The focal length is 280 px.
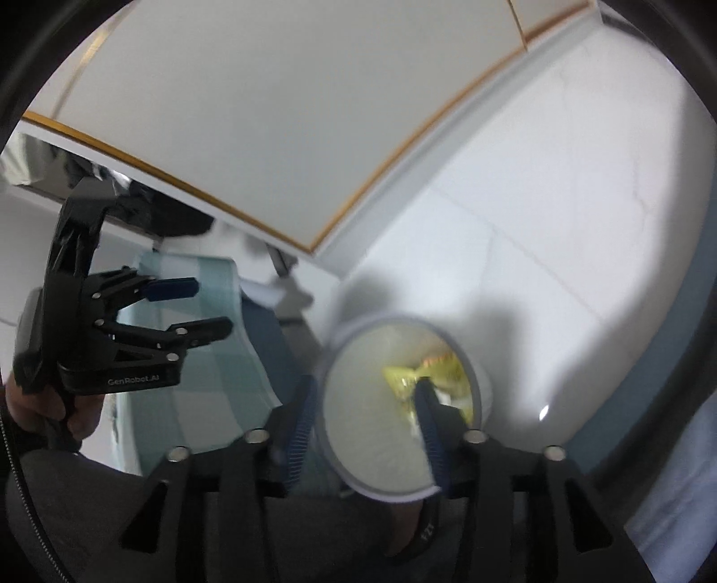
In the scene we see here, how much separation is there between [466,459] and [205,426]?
29.6cm

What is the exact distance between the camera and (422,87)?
38.6cm

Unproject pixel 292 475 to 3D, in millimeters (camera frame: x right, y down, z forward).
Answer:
(-22, 50, 71)

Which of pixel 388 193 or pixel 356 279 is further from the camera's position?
pixel 356 279

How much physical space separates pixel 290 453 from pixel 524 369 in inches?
16.84

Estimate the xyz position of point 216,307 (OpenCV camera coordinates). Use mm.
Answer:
(-264, -5, 437)

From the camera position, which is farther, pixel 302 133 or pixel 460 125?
pixel 460 125

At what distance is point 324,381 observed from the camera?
333 millimetres

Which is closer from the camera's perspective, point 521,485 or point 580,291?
point 521,485

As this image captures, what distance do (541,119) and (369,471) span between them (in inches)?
30.89

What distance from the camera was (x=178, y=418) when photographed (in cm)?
23.8

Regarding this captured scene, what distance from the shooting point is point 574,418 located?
0.321 meters

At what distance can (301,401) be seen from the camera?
97 millimetres

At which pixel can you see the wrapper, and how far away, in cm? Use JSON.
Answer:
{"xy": [403, 375], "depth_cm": 43.6}

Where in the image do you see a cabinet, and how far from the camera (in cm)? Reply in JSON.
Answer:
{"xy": [269, 112], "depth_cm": 30.7}

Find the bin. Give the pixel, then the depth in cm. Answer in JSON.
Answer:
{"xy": [368, 449], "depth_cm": 34.8}

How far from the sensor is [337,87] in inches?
12.82

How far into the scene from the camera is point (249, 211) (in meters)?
0.409

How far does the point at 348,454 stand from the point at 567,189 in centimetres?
59.3

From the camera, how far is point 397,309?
553 mm
